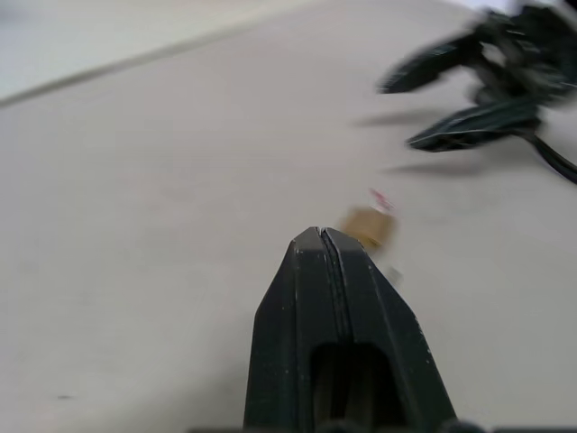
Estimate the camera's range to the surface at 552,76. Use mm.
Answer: Roughly 197 millimeters from the viewpoint.
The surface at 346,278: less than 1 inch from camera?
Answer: No
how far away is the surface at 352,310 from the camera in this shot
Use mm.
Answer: The camera is 63 millimeters from the surface at 352,310.
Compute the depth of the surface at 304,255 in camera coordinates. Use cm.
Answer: I'd say 7.4 centimeters.
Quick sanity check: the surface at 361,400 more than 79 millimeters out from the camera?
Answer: No
